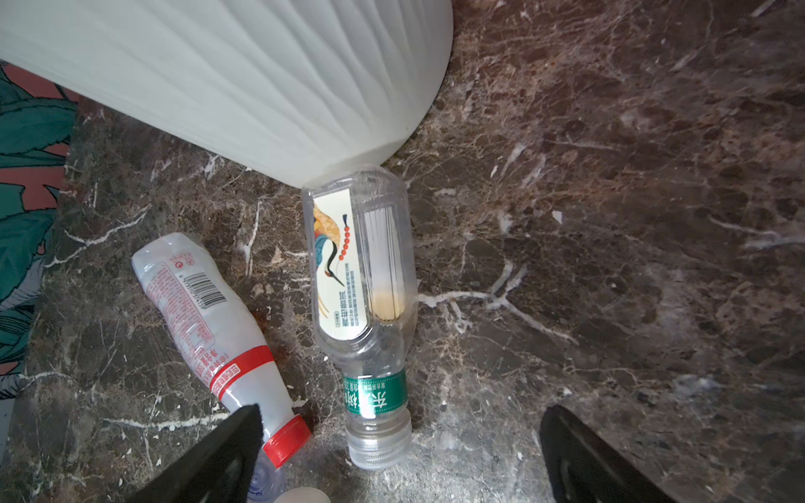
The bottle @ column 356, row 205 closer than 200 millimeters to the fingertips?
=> Yes.
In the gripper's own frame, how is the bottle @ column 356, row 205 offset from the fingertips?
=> Left by 25 millimeters / up by 43 millimeters / forward by 89 millimeters.
